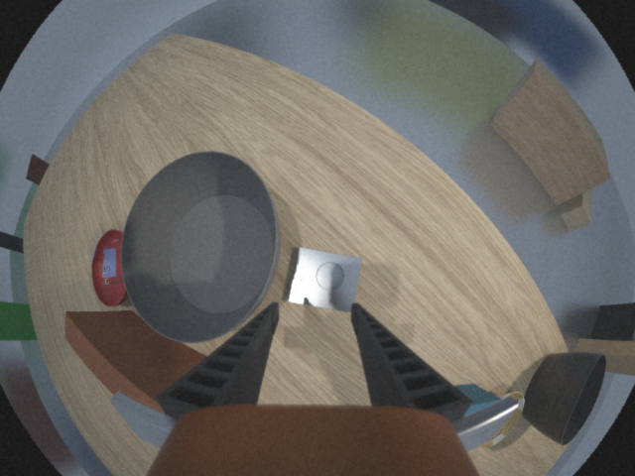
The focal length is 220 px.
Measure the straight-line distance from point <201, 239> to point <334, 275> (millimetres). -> 158
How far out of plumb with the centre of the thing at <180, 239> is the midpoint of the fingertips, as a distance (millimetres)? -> 126
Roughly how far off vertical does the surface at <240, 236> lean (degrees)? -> 90
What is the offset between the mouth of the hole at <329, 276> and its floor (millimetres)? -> 6
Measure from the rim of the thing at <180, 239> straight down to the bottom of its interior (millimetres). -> 67
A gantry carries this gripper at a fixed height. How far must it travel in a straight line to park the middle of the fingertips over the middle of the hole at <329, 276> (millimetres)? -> 29
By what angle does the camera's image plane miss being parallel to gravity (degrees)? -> 77
